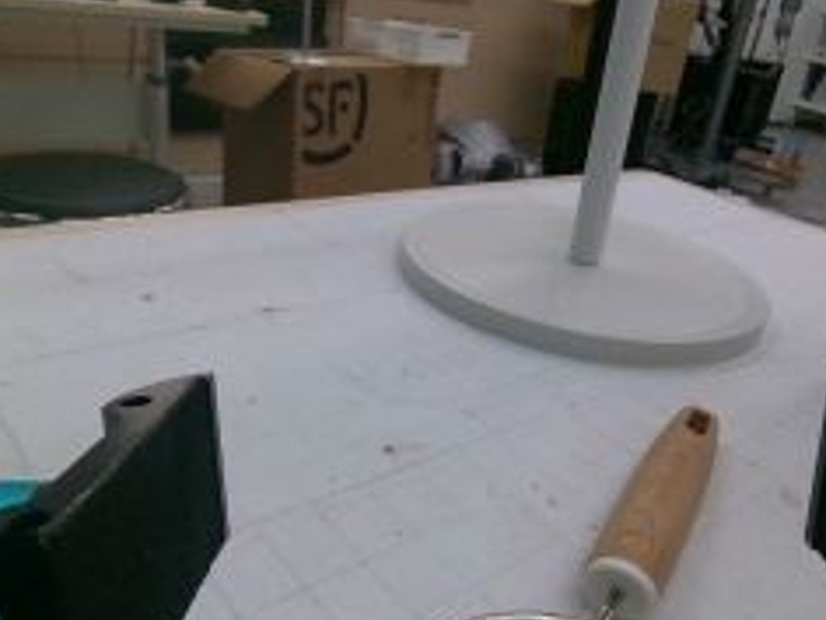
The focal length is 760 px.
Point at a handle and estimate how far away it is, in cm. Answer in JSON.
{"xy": [642, 537], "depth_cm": 21.5}
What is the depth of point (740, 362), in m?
0.378
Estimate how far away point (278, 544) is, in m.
0.223
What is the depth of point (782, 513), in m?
0.270
